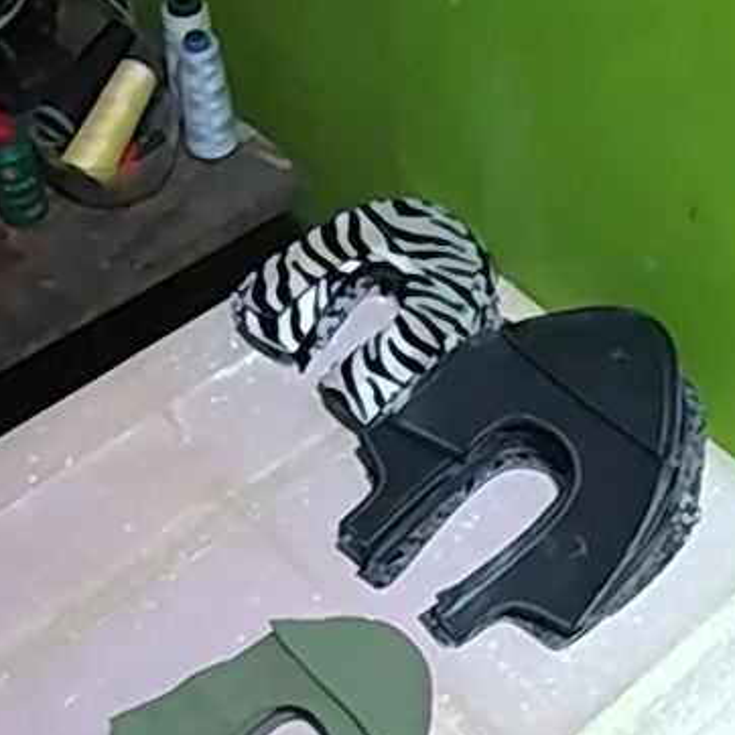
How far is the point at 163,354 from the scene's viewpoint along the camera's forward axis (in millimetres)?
890

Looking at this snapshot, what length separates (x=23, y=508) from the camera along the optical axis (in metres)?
0.805

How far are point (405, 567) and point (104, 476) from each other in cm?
22.7

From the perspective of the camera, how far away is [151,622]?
0.759 m

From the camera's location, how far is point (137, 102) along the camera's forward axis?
100.7 centimetres

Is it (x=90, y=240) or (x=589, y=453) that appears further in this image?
(x=90, y=240)

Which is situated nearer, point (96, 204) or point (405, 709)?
point (405, 709)

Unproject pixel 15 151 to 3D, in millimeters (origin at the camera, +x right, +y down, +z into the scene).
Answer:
(-292, -179, 959)

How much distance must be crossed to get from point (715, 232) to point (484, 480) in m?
0.227

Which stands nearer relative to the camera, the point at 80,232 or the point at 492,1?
the point at 492,1

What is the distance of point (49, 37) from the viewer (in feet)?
3.666

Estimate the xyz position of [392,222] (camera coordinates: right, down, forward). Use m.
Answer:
(0.019, -0.110, 0.885)

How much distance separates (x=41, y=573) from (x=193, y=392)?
0.580ft

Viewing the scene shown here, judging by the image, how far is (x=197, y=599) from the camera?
2.513 ft

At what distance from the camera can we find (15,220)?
39.48 inches

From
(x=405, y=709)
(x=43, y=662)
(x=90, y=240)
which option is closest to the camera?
(x=405, y=709)

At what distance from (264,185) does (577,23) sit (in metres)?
0.380

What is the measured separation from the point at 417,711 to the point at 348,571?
0.430 ft

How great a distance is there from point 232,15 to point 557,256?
398 mm

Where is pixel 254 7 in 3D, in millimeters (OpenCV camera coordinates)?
(-102, -322, 1047)

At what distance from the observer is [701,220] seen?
0.726 meters

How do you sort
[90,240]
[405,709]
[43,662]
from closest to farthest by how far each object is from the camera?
[405,709], [43,662], [90,240]

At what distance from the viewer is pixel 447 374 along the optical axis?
80.3 cm
